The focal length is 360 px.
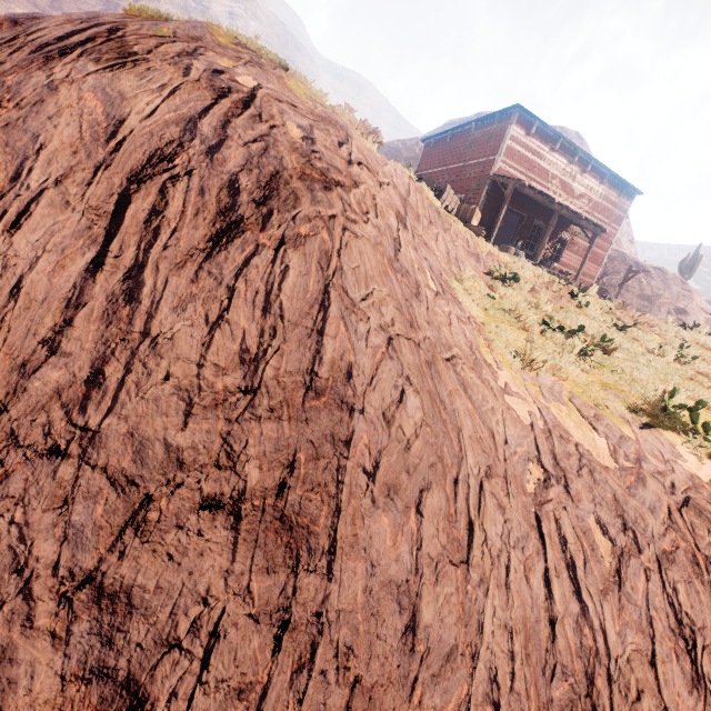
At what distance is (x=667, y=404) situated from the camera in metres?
4.80

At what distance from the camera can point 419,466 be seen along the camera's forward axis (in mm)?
2869

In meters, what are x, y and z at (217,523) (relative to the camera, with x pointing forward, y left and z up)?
(2.34, 0.91, -1.11)

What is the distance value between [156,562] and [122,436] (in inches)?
32.8

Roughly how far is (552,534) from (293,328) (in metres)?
3.03

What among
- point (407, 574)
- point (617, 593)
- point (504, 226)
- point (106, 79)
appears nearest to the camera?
point (407, 574)

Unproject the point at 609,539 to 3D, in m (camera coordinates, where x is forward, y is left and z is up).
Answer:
(3.44, -2.46, -1.78)

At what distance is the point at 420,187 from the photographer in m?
9.22

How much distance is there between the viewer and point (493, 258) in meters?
10.9

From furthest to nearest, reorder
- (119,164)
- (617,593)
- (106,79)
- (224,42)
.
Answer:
(224,42) > (106,79) > (617,593) > (119,164)

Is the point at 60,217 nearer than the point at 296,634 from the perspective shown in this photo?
No

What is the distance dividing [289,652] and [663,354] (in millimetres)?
8937

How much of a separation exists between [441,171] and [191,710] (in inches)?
927

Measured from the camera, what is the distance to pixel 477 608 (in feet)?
9.02

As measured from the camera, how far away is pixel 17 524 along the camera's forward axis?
2152mm

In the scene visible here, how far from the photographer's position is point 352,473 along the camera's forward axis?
265 cm

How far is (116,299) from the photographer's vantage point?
259 cm

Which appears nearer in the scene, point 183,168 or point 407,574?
point 407,574

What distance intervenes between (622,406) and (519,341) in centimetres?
159

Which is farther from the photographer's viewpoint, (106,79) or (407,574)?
(106,79)

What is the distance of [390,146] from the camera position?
207 ft

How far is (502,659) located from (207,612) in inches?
86.9

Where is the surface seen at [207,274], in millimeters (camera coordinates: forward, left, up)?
(2688, 1121, 609)
